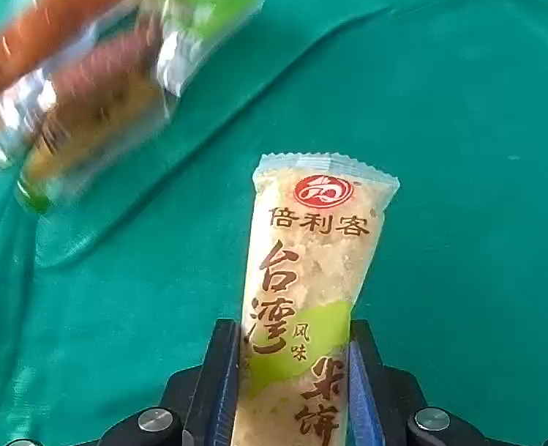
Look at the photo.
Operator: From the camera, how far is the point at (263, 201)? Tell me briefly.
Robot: Roughly 14.1 cm.
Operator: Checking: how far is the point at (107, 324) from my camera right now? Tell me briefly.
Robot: About 15.9 cm from the camera.
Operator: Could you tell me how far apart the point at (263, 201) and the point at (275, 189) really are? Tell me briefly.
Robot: roughly 0.5 cm
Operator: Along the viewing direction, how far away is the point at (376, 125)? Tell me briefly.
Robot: Maybe 17.6 cm.
